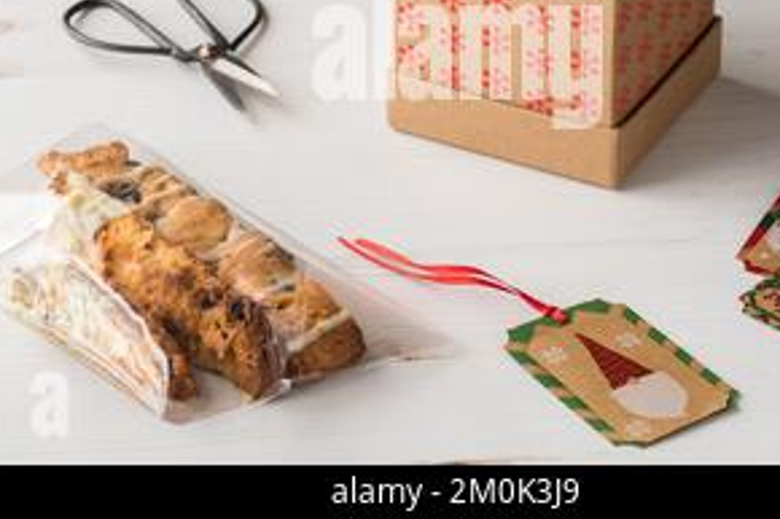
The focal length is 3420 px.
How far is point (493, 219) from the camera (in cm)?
136.5
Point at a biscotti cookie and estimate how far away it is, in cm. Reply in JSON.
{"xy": [213, 246], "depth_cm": 131.1}
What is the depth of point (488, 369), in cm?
128.1
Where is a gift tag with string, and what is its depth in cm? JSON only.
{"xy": [593, 356], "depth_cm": 128.2}
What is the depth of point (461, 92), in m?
1.400
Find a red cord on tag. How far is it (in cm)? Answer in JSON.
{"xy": [445, 275], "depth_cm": 132.9}
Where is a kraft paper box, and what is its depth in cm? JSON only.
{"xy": [544, 20], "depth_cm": 136.3}
